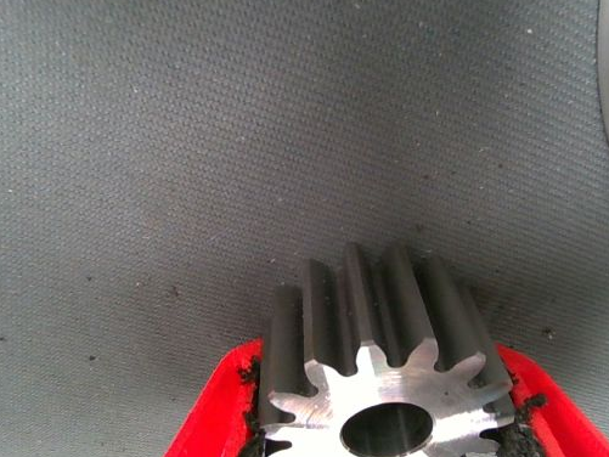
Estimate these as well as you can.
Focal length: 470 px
Input: distance from camera to the point at (586, 201)?
Output: 8.1 centimetres
Input: How far does the point at (326, 136) lie from the point of view of this shot?
Output: 7.4 centimetres
Input: please estimate depth for the point at (562, 37)
Output: 6.6 centimetres
Input: does the point at (206, 148) sit further than 10 centimetres away from the lens
Answer yes or no.
Output: no
Input: How far do you reckon the point at (565, 400) is from the point at (586, 201)?
Output: 3.5 centimetres
